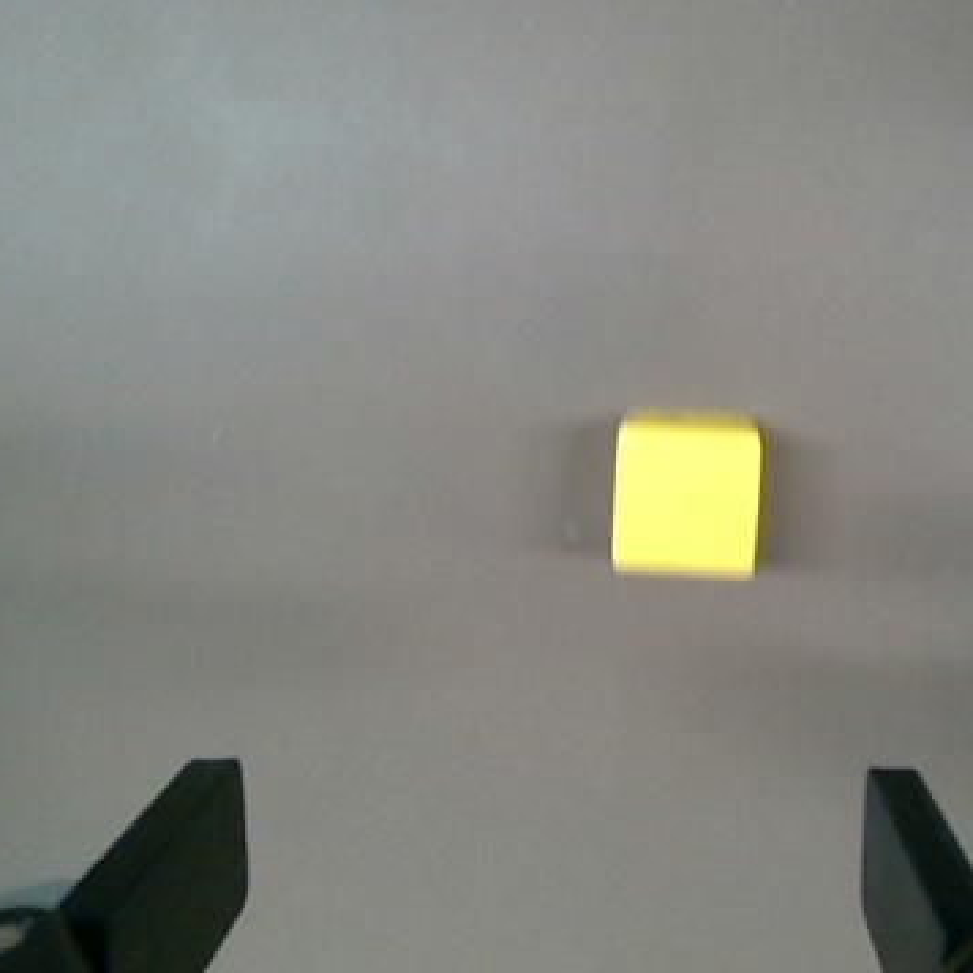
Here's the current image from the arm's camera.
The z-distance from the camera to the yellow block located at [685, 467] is 356 mm.
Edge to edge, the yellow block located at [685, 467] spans 49 mm.
